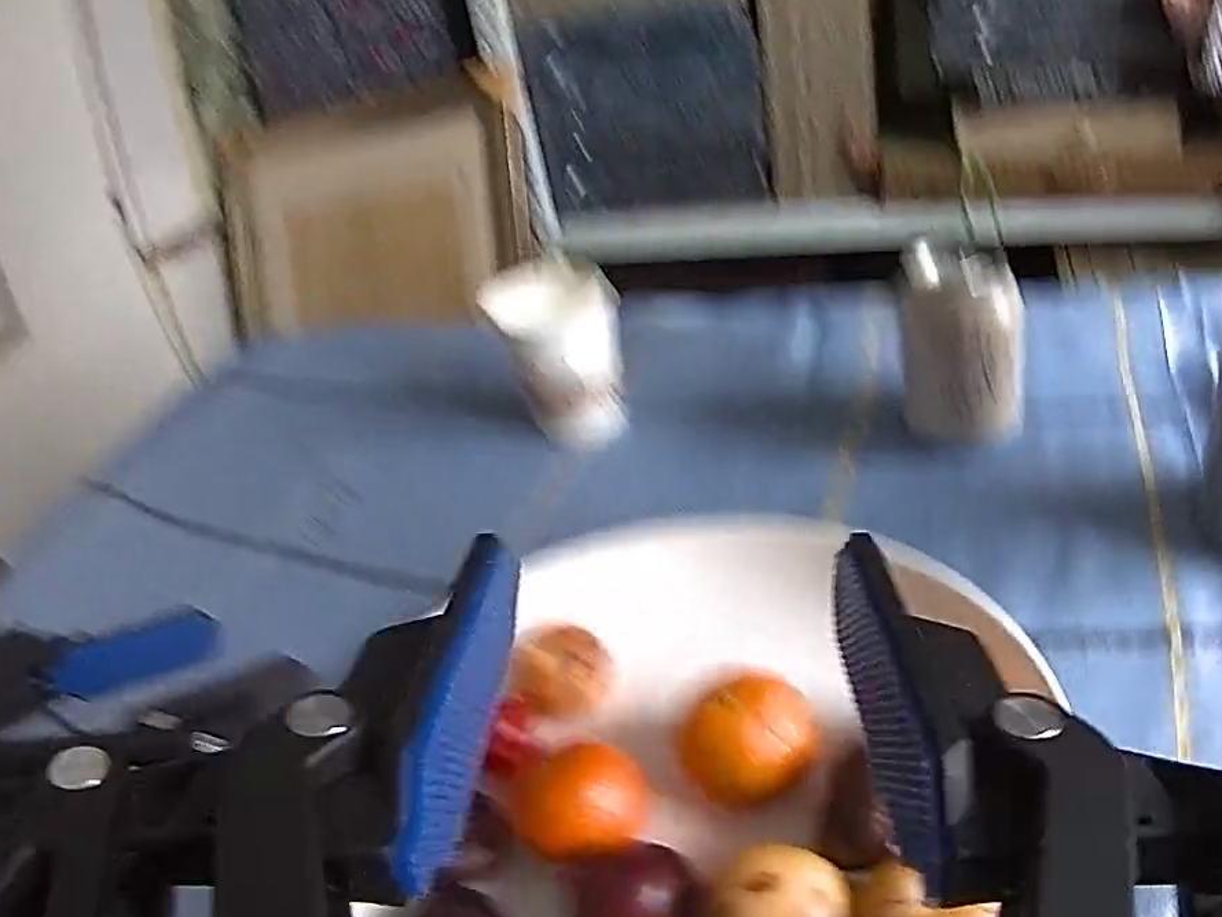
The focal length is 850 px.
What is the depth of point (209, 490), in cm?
50.9
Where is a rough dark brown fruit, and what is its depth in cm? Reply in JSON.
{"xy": [639, 897], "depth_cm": 20.4}
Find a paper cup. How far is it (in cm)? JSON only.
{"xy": [554, 314], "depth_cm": 47.3}
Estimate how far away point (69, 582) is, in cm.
42.5
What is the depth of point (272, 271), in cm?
148.2
